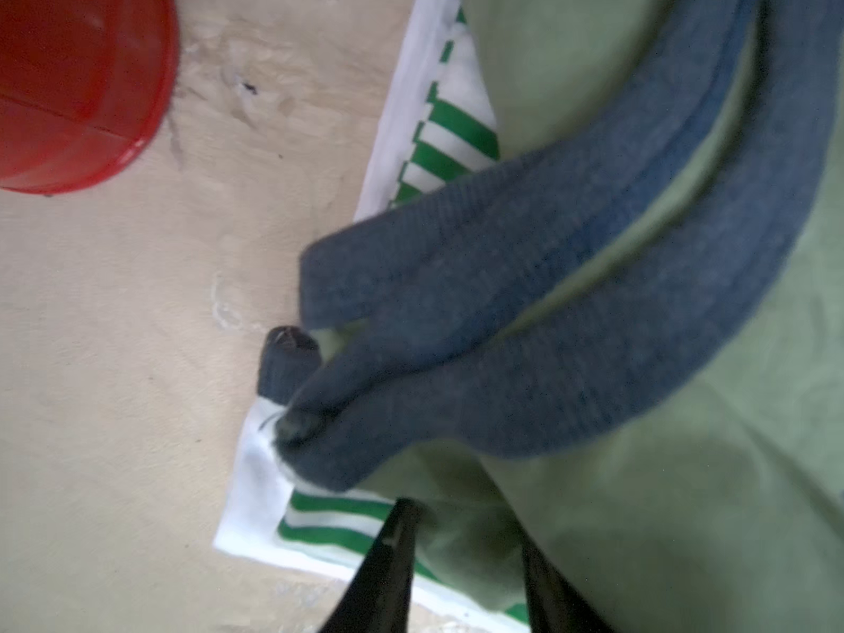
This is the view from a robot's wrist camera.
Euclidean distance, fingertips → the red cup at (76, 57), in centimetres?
13.8 centimetres.

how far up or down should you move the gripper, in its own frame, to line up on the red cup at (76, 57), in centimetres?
Up by 9.9 centimetres.

